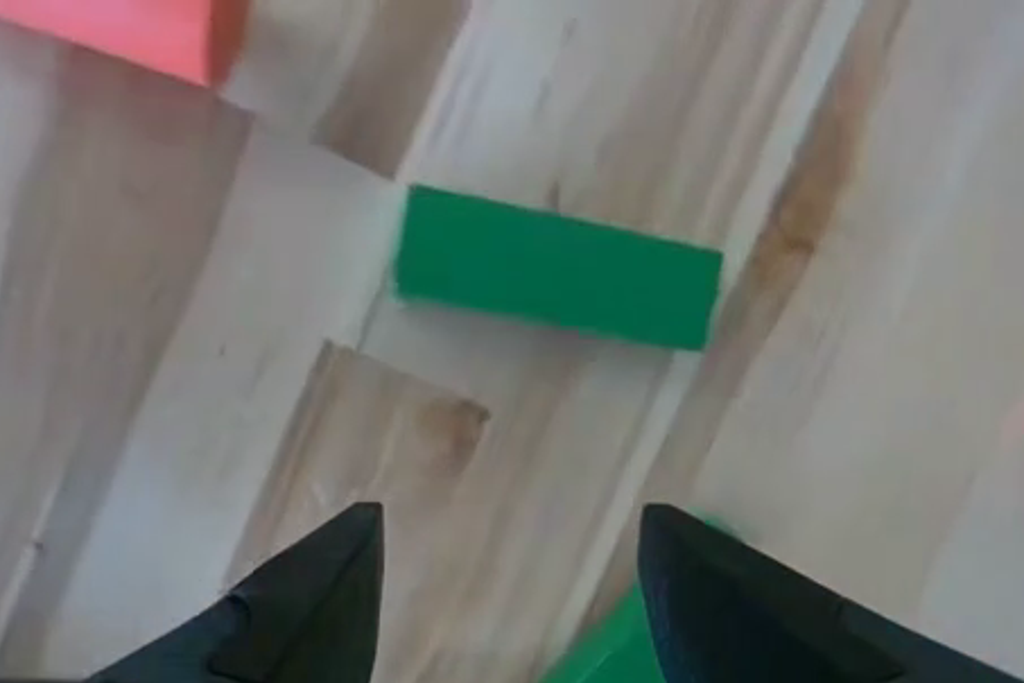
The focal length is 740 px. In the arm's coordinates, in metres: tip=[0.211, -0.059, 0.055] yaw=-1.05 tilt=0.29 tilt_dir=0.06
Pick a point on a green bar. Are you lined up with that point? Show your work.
Green bar: pixel (557, 270)
Spot straight below the gripper: (460, 464)
Gap right in the picture ≈ 0.020 m
Gap up in the picture ≈ 0.046 m
Picture right, in the arm's axes = (cos(yaw), sin(yaw)) = (cos(-1.05), sin(-1.05)) = (0.498, -0.867)
Picture up, in the arm's axes = (-sin(yaw), cos(yaw)) = (0.867, 0.498)
Move = gap right × picture right + gap up × picture up = 0.020 × (0.498, -0.867) + 0.046 × (0.867, 0.498) = (0.050, 0.006) m
Target = tip + move = (0.211, -0.059) + (0.050, 0.006) = (0.261, -0.053) m
Distance to move = √(0.050² + 0.006²) = 0.050 m
Lined up (within 0.02 m)? 0.050 ≥ 0.02, so no
